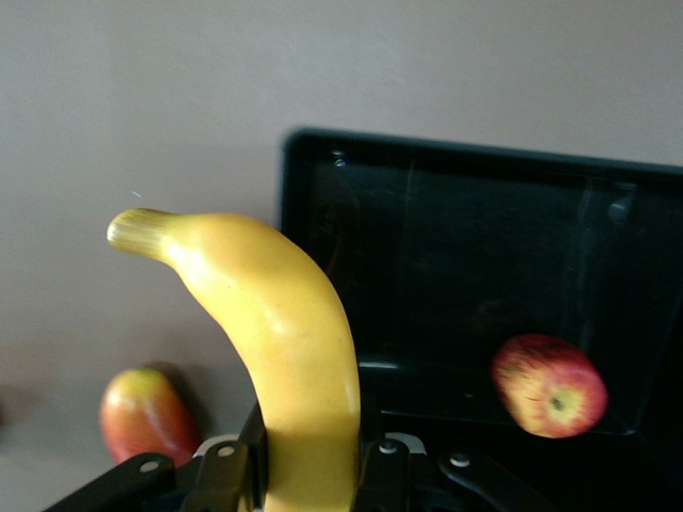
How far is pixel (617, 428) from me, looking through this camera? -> 36.6 cm
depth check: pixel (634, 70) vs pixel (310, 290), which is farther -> pixel (634, 70)
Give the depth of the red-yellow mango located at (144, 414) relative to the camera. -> 32.1 cm
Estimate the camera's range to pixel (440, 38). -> 28.0 cm
